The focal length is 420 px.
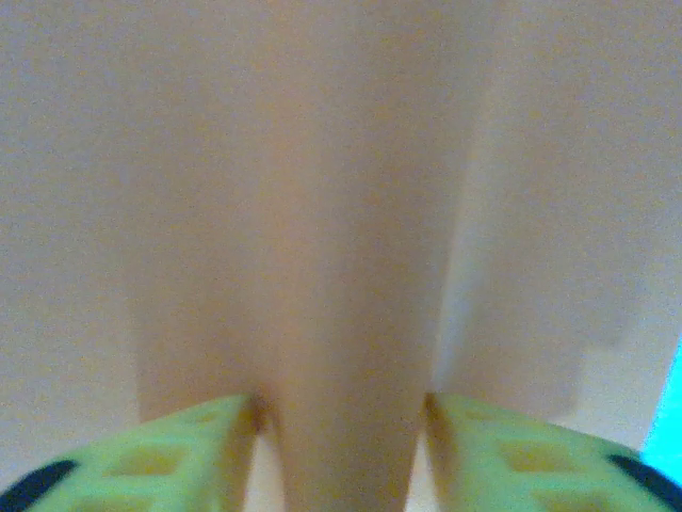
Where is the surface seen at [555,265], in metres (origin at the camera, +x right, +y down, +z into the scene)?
(0.046, 0.002, 0.087)

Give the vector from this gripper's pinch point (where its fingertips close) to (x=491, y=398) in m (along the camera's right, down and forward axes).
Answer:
(0.036, -0.003, 0.004)

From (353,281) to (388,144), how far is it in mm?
27

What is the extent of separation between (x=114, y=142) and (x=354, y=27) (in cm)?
4.9

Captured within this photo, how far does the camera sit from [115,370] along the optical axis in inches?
3.65

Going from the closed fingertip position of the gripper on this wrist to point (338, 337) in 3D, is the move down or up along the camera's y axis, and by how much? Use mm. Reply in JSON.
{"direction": "up", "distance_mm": 19}

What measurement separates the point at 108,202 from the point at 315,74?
1.85 inches

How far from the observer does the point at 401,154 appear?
0.08 metres

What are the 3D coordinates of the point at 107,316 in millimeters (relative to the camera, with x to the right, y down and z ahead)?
(-49, 13, 89)

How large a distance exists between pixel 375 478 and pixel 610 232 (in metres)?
0.07

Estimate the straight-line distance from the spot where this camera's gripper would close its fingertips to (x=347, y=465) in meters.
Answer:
0.01

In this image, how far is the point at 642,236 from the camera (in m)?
0.09

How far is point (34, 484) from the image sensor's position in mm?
58

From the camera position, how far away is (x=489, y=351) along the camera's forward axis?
3.65 inches

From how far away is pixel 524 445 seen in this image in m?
0.07

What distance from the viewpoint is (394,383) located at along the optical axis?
8.7 centimetres

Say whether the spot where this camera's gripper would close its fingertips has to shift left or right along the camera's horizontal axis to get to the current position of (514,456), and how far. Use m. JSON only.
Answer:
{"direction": "right", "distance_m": 0.030}

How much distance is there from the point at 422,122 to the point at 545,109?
0.075 feet

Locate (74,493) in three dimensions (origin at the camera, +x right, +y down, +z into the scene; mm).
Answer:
(-35, 32, 56)

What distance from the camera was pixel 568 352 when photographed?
0.09 meters

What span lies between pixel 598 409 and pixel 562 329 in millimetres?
25

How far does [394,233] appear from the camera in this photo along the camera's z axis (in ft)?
0.28
